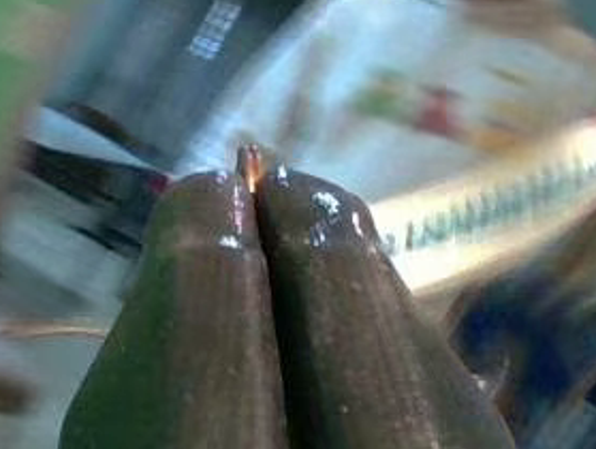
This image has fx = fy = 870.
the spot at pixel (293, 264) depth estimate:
7.6 centimetres
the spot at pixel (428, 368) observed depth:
6.7 centimetres
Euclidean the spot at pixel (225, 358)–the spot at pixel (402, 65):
104.5 centimetres
